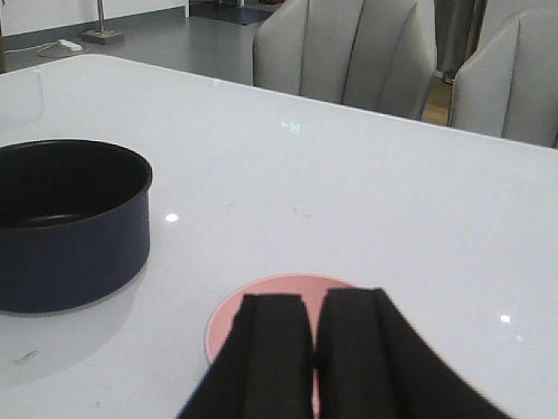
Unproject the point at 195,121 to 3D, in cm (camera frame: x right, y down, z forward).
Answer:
(-13.2, -13.8, 86.6)

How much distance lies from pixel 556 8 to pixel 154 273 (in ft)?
3.722

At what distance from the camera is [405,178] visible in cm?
72.4

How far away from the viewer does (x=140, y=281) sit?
1.654ft

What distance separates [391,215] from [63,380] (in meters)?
0.382

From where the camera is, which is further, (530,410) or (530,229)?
(530,229)

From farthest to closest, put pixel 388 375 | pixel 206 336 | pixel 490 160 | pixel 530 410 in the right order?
pixel 490 160
pixel 530 410
pixel 206 336
pixel 388 375

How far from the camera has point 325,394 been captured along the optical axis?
8.9 centimetres

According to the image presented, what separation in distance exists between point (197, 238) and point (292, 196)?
0.142 meters

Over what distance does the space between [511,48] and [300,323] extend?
1.281 metres

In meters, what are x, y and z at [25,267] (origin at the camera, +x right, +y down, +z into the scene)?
(-0.191, 0.043, 0.428)

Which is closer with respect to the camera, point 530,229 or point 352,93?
point 530,229

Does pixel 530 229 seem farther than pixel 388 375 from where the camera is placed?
Yes

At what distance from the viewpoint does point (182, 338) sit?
1.460 feet

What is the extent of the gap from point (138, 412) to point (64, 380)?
0.206ft

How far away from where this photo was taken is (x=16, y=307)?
1.488 feet

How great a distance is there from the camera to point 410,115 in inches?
51.11

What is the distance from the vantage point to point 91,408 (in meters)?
0.384

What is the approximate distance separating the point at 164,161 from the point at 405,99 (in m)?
0.763

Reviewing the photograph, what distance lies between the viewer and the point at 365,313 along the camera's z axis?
0.349 feet

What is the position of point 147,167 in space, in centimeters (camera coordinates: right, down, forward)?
(-12.2, -3.9, 51.6)

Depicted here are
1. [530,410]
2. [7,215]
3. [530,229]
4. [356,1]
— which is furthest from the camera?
[356,1]

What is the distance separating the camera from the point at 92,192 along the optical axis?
582 mm
